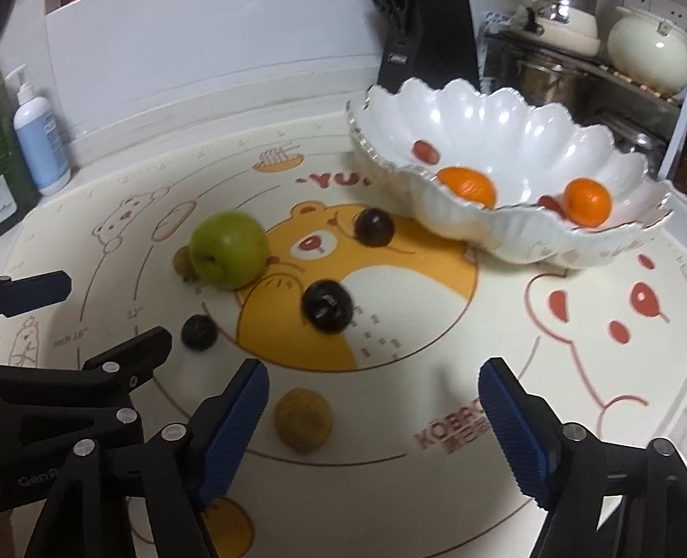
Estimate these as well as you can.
Query: What's the depth of the white scalloped bowl seen at [546, 155] in this frame, in cm?
Result: About 31 cm.
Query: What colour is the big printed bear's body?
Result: Orange-yellow with a white belly
Query: Which one is more distant from the lens: point [626, 99] or point [536, 512]?
Result: Point [626, 99] is farther.
Query: Give an estimate of the distance between the green apple seen at [228, 250] and the white scalloped bowl seen at [546, 155]. Use cm.
Result: Estimated: 34 cm.
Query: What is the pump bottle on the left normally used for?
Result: Dispensing liquid, such as soap
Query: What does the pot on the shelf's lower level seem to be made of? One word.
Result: Metal
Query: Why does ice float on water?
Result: Ice floats because it is less dense than liquid water.
Query: What's the distance from my viewpoint to point [225, 523], in cm?
Result: Depth: 12 cm.
